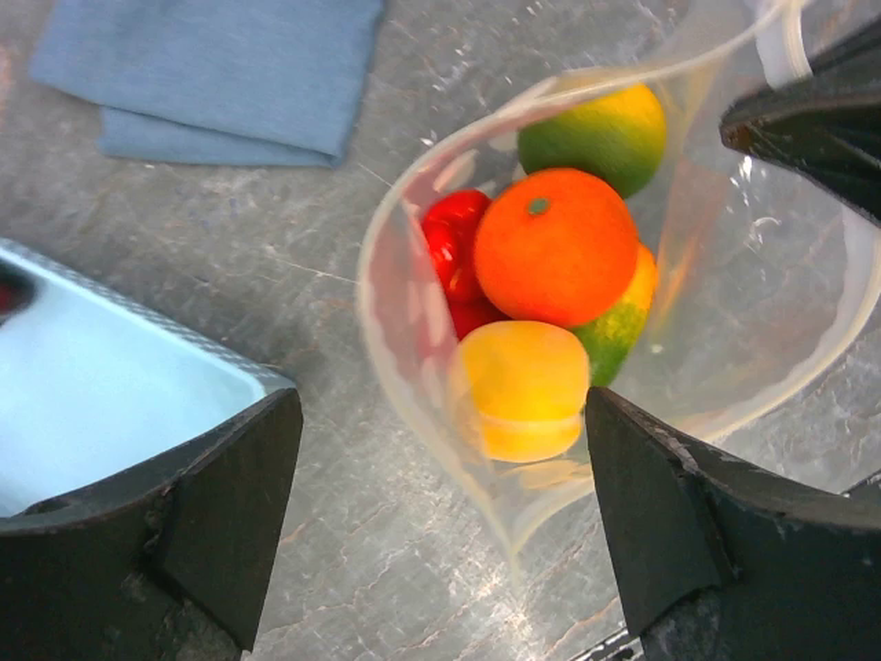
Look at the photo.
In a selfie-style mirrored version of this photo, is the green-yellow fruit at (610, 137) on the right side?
No.
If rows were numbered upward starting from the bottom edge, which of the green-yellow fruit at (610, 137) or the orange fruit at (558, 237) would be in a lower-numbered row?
The orange fruit.
